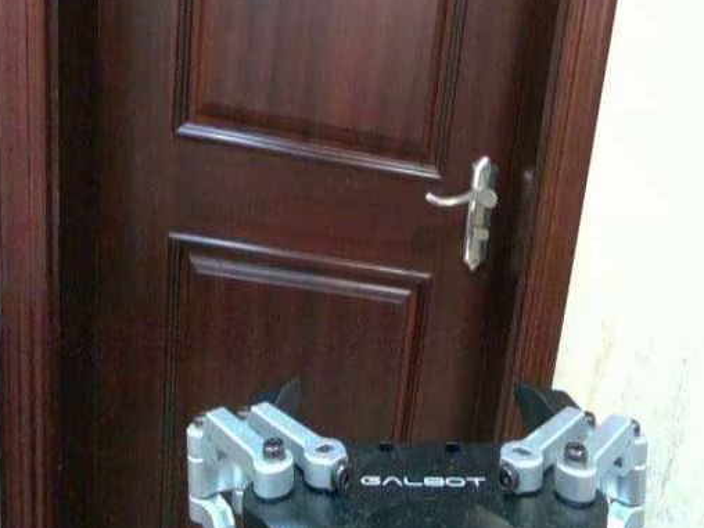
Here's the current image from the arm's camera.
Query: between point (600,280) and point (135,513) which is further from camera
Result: Point (135,513)
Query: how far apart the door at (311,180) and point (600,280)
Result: 50.8 cm
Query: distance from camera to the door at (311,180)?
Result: 79.2 cm
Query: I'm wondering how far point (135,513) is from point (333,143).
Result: 66.0 cm
